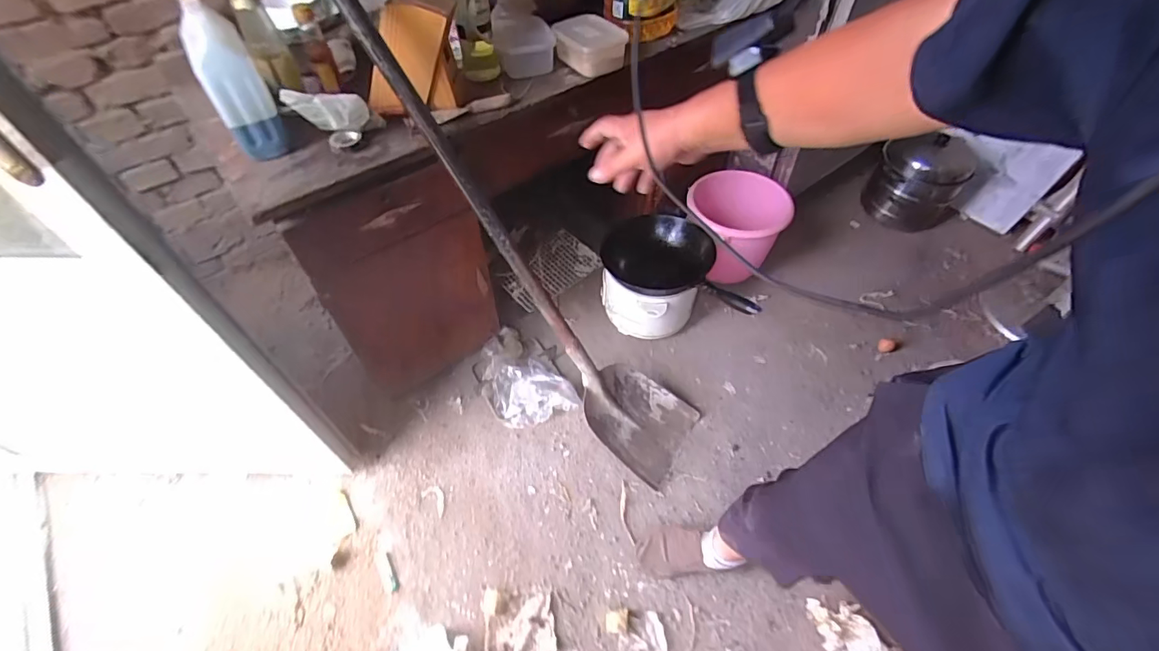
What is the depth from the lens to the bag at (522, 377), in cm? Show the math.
Opposite edges: (503, 327), (571, 410)
True span parallel to the image plane: about 27.6 cm
Span in the image = sqrt((571 - 503)^2 + (410 - 327)^2) = 107 px
Focal length: about 490 px
Depth = focal length * true span / span in the image = 490 * 27.6 / 107 = 126.4 cm
